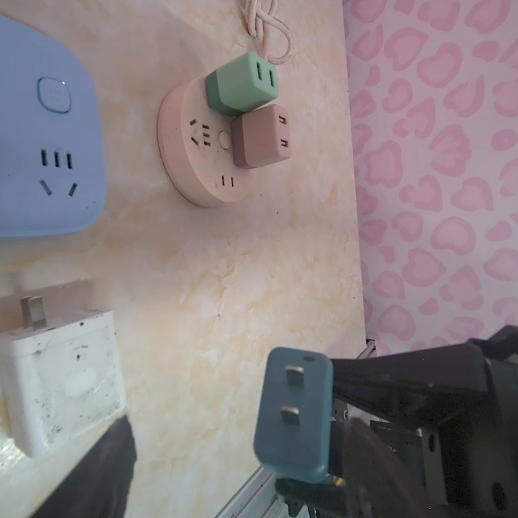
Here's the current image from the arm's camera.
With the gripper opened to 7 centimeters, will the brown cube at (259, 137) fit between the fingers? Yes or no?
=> Yes
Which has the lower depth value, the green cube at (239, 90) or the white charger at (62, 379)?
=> The white charger
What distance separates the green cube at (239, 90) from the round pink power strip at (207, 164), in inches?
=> Approximately 2 inches
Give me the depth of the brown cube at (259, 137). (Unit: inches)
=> Approximately 11 inches
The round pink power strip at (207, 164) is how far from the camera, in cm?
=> Approximately 26 centimeters
